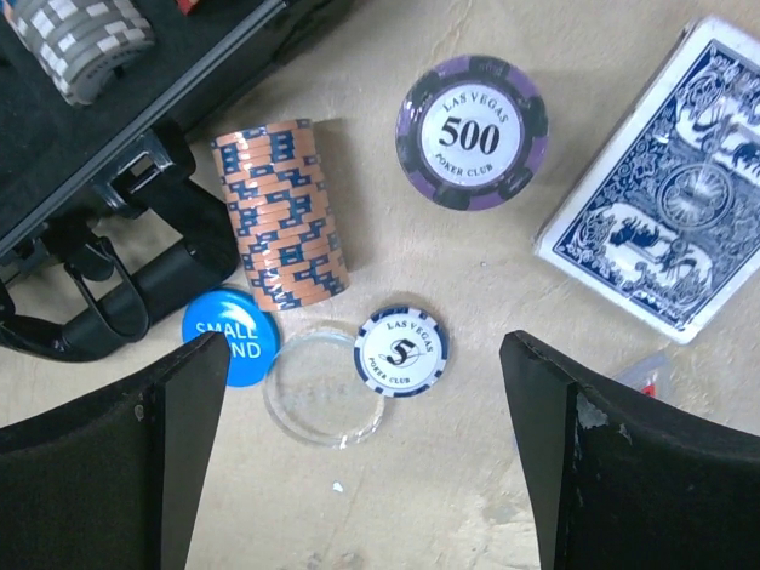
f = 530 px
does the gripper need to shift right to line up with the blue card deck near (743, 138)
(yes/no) yes
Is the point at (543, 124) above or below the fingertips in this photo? above
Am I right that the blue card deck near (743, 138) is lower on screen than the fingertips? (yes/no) no
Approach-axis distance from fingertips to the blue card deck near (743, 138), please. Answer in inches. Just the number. 2.3
